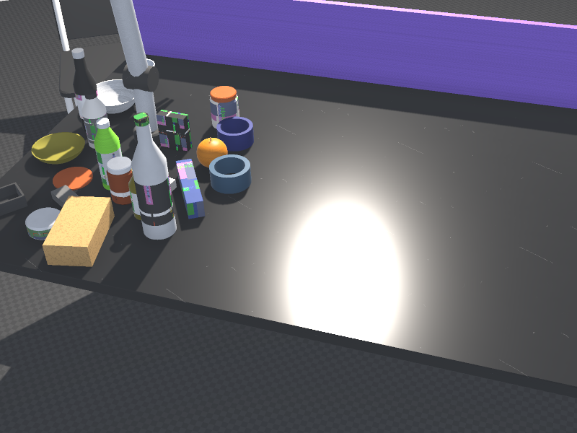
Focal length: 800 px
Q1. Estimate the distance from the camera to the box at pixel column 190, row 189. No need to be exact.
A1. Roughly 1.9 m.

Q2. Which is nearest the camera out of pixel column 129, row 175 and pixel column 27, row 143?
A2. Pixel column 129, row 175.

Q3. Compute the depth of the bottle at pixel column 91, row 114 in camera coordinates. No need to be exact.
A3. Roughly 2.1 m.

